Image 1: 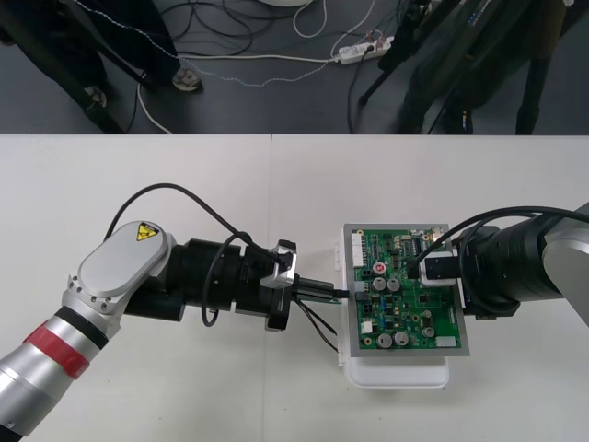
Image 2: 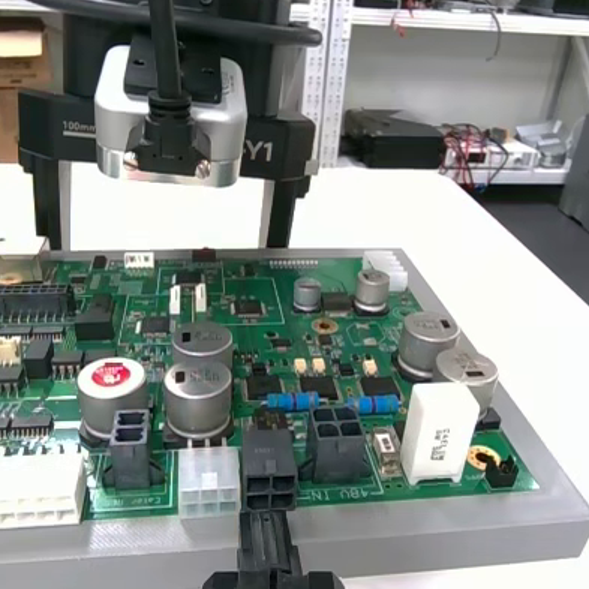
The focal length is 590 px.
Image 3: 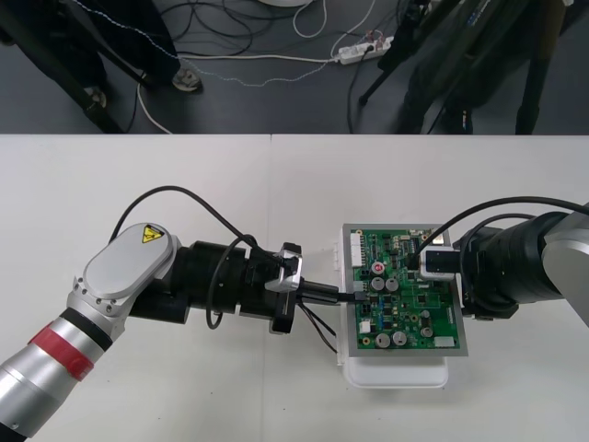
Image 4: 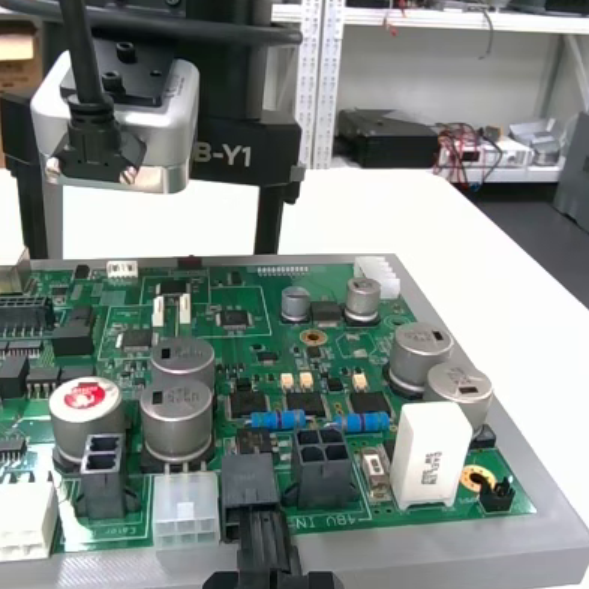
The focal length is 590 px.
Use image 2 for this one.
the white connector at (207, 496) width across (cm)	1.4
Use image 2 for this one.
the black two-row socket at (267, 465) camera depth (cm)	13.7
